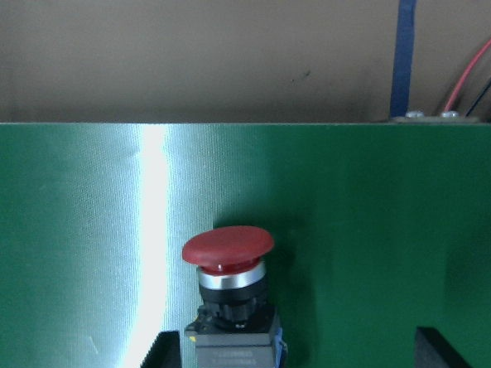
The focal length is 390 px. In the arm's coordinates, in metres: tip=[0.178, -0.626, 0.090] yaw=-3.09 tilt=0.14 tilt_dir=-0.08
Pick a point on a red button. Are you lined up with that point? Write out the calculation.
Red button: at (227, 250)
Spot straight below the gripper: (298, 316)
Offset right in the picture ~ -0.026 m
Offset up in the picture ~ 0.038 m
Picture right, in the arm's axes = (cos(yaw), sin(yaw)) = (cos(-3.09), sin(-3.09)) = (-0.999, -0.052)
Picture up, in the arm's axes = (-sin(yaw), cos(yaw)) = (0.052, -0.999)
Move = offset right * picture right + offset up * picture up = -0.026 * (-0.999, -0.052) + 0.038 * (0.052, -0.999) = (0.028, -0.037) m
Goal = tip + move = (0.178, -0.626) + (0.028, -0.037) = (0.206, -0.663) m
Distance to move = sqrt(0.028**2 + (-0.037)**2) = 0.046 m
Lined up (within 0.02 m)? 0.046 >= 0.02, so no
